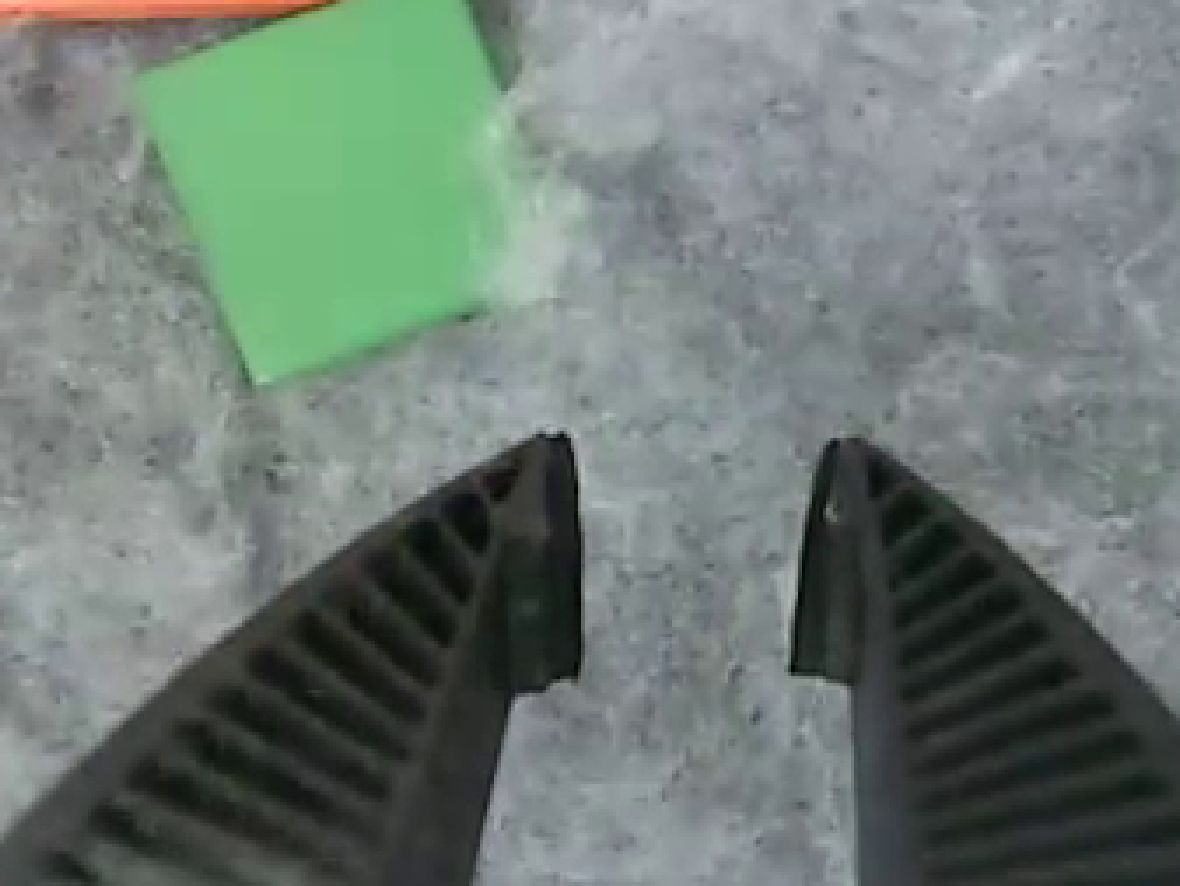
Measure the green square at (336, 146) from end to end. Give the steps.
Real size ≈ 3.5 cm
Edge pixels: (289, 19), (406, 331)
Size in the image = √((406 - 289)² + (331 - 19)²) = 333 px
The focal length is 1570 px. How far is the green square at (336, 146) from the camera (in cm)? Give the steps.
Depth = focal length · real size / size in the image = 1570 · 3.5 / 333 = 16.5 cm
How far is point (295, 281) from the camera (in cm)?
16.4
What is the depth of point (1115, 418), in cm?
17.5
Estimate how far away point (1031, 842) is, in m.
0.085
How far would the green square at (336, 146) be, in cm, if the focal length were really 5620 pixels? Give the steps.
Depth = focal length · real size / size in the image = 5620 · 3.5 / 333 = 59.1 cm
